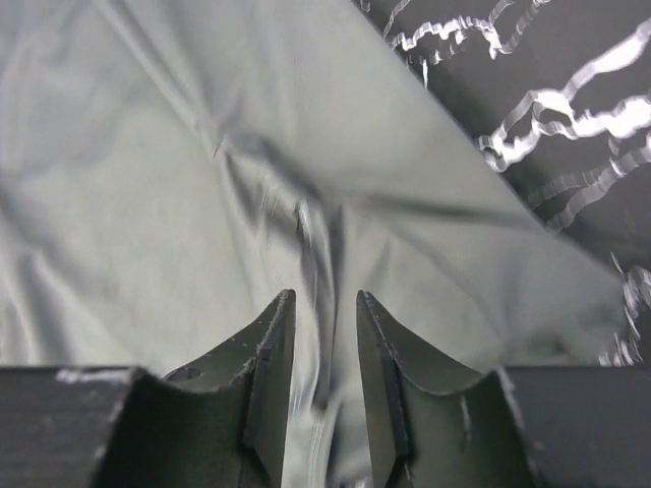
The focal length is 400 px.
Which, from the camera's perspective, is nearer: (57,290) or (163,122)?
(163,122)

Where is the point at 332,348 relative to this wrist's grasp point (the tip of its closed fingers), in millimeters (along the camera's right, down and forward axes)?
(3, 38, 79)

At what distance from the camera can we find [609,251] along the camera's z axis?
19.7cm

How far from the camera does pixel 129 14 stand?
0.709 feet

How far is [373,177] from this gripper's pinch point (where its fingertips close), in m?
0.09

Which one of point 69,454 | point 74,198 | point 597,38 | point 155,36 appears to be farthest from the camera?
point 74,198

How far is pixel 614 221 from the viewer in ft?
0.64

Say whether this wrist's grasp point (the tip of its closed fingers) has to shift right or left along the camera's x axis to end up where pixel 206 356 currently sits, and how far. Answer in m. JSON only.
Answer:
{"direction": "left", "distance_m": 0.025}

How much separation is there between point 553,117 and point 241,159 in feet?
0.53

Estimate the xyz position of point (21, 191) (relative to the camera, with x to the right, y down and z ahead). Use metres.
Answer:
(-0.192, -0.035, 0.246)

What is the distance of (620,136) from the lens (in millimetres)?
188

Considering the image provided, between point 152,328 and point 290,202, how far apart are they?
120 millimetres

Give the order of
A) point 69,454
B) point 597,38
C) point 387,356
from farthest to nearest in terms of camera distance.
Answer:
point 597,38 > point 387,356 > point 69,454

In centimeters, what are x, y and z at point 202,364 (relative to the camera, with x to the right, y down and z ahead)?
(-2.6, 2.4, 8.2)

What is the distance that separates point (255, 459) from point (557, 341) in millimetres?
199

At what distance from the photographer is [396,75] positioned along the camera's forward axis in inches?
7.85

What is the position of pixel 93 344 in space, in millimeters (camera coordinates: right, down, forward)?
(-153, 62, 256)

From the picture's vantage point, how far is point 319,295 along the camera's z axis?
0.738 feet

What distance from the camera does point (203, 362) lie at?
83 millimetres

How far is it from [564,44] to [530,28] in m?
0.02

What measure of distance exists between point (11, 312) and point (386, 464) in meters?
0.29

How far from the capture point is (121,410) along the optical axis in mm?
34

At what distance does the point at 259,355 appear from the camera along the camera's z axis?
0.09 metres

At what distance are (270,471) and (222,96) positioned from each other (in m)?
0.19

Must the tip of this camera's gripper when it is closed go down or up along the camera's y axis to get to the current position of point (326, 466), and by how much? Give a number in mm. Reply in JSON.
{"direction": "down", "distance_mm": 113}

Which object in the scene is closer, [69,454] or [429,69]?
[69,454]

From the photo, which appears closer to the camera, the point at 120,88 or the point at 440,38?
the point at 440,38
